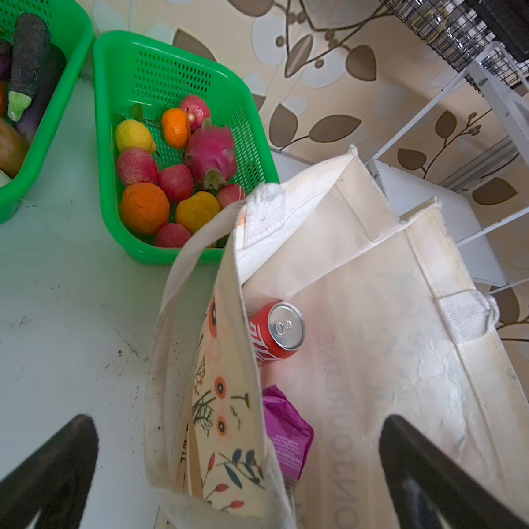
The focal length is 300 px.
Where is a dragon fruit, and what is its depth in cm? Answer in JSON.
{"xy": [210, 155], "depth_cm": 45.1}
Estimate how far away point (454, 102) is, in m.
0.642
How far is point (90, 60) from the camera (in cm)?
47.8
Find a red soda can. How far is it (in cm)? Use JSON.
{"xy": [277, 324], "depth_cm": 34.2}
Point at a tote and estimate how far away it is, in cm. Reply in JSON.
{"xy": [400, 349], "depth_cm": 28.0}
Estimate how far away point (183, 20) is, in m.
0.481
